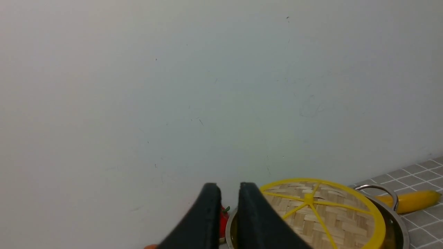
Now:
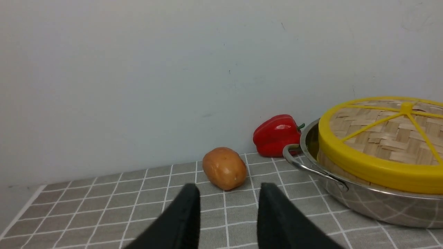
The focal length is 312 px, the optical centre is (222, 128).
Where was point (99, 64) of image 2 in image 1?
[14, 174]
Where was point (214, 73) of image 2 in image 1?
[139, 168]
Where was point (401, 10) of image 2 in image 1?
[298, 102]
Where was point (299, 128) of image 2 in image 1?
[224, 212]
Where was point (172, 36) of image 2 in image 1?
[94, 139]
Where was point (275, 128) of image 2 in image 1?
hidden
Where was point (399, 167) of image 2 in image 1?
out of view
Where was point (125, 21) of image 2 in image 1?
[42, 131]
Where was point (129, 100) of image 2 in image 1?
[49, 205]
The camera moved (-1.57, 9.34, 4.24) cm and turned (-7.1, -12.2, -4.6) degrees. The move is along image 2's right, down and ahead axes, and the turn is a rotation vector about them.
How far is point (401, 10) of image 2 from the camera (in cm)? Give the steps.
Match in image 1: (298, 102)
Lens distortion: small
Corrected for the turn = (298, 102) rotated by (7.1, 12.2, 4.6) degrees = (379, 68)
Disparity in y = 68 - 10 = 58 px
Pixels from centre = 68 - 128 = -60 px
Depth = (focal length × move down - pixels from centre × move ahead) / disparity = (312 × 9.34 - (-60) × 4.24) / 58 = (2914.08 - (-254.4)) / 58 = 3168.48 / 58 = 54.6 cm
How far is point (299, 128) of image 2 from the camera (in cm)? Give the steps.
Match in image 1: (224, 212)
Lens distortion: small
Corrected for the turn = (224, 212) rotated by (7.1, 12.2, 4.6) degrees = (285, 176)
Disparity in y = 176 - 128 = 48 px
Pixels from centre = 176 - 128 = 48 px
Depth = (focal length × move down - pixels from centre × move ahead) / disparity = (312 × 9.34 - 48 × 4.24) / 48 = (2914.08 - 203.52) / 48 = 2710.56 / 48 = 56.5 cm
